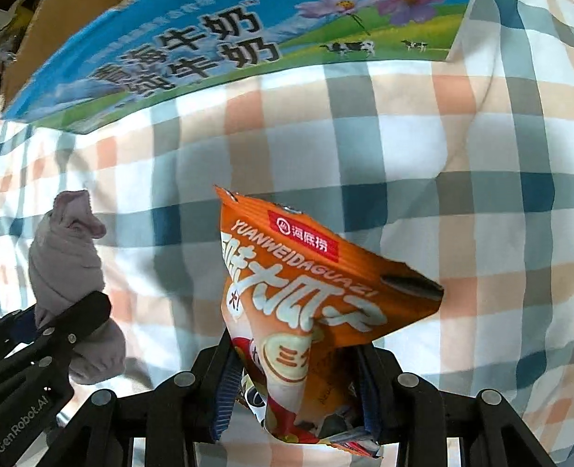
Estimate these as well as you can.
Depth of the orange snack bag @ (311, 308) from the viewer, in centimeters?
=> Approx. 7.6 cm.
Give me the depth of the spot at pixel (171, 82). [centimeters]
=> Approx. 17.9 cm.
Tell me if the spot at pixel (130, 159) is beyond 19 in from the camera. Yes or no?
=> No.
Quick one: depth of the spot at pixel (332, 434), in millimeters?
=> Approx. 80 mm.
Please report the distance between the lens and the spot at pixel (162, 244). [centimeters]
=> Approx. 22.5 cm.
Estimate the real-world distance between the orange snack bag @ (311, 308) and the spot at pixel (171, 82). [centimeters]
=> Approx. 19.0 cm.
